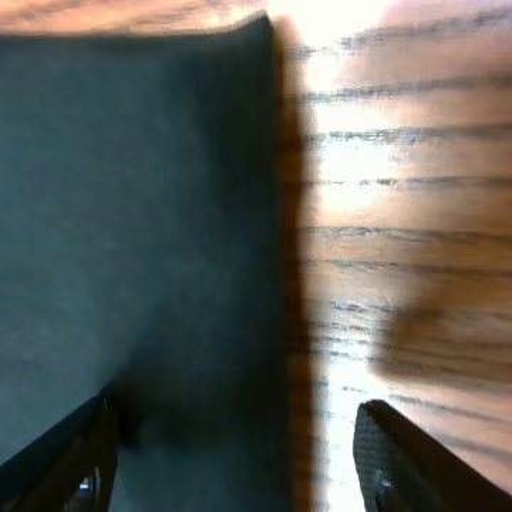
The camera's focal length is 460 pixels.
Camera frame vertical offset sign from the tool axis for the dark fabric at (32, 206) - Up
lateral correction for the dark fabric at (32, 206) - Left
